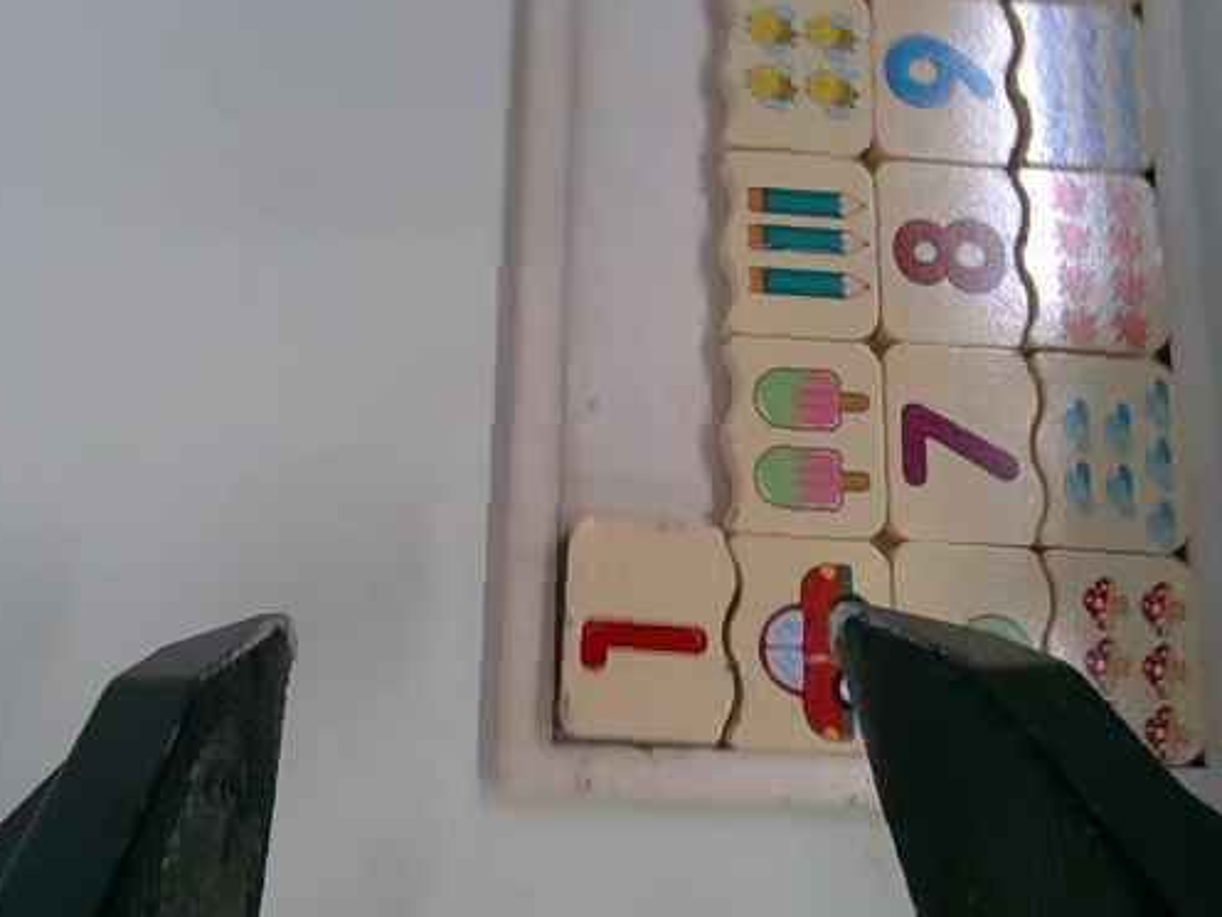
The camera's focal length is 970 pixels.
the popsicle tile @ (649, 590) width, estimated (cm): 2.6
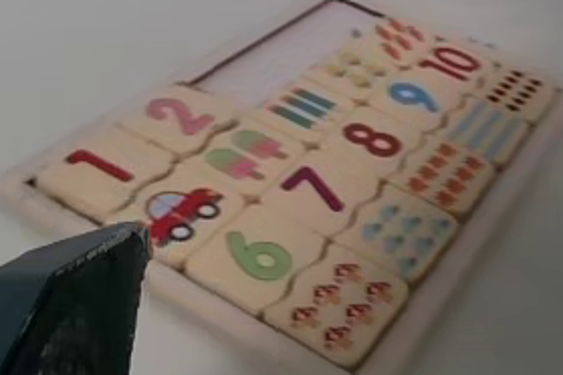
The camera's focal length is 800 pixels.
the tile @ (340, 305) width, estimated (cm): 2.8
